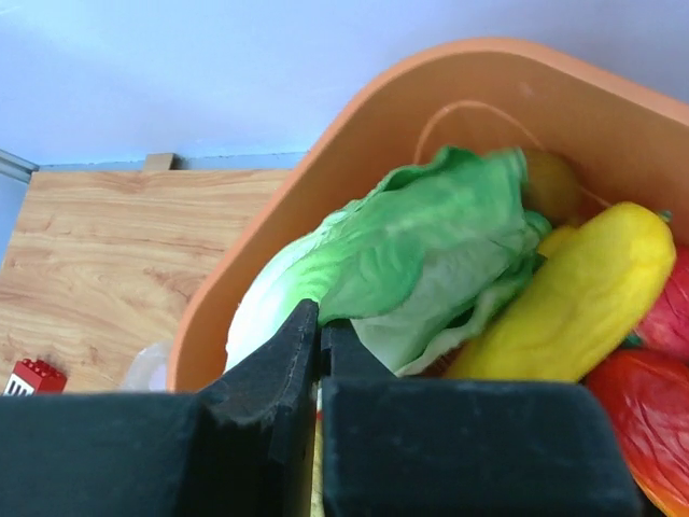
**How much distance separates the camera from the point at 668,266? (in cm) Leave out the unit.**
20.3

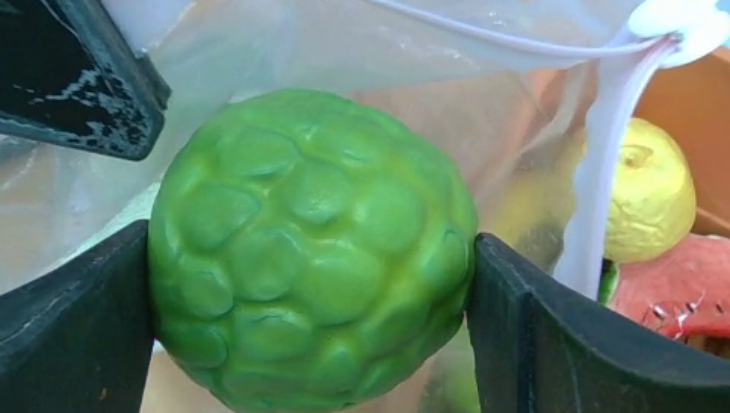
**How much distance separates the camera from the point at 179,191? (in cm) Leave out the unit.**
12.2

